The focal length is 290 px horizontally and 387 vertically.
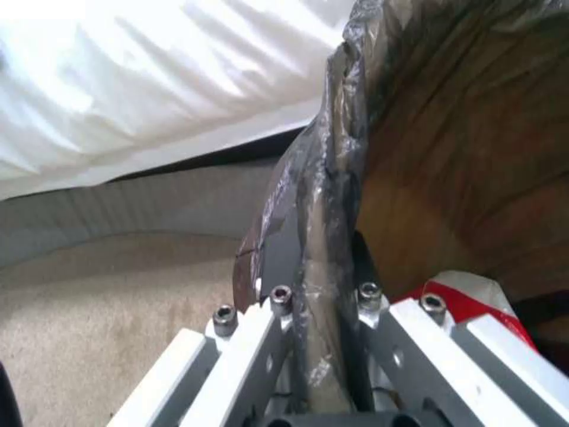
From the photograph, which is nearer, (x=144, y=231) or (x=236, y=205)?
(x=236, y=205)

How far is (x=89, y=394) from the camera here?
0.543 m

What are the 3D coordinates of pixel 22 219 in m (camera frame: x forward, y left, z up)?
(0.732, 0.667, -0.010)

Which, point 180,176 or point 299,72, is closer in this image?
point 299,72

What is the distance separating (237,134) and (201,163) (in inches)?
6.04

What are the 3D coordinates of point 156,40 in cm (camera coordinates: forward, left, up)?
(40.5, 17.9, 18.3)

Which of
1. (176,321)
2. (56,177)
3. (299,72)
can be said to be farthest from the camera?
(176,321)

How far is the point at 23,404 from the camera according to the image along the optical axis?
1.805ft

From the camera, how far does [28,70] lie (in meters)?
0.417

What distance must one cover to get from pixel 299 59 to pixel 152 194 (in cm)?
44.7

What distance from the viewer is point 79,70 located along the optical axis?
1.363 ft

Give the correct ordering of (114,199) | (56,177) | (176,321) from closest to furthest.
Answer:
(56,177) < (176,321) < (114,199)

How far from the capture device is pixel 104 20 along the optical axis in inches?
15.52

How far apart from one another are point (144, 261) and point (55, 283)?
23.1 cm

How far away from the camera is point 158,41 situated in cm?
40.6

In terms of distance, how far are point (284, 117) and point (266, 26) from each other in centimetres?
10.1

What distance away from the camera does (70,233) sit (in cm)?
77.4

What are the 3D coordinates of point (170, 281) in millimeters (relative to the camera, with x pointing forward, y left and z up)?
(672, 263, -116)

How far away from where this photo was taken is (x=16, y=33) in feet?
1.312

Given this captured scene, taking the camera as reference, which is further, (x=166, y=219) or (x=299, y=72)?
(x=166, y=219)

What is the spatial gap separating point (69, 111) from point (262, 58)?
0.988 feet

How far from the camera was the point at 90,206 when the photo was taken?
2.413 ft

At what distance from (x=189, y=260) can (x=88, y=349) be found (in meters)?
0.243
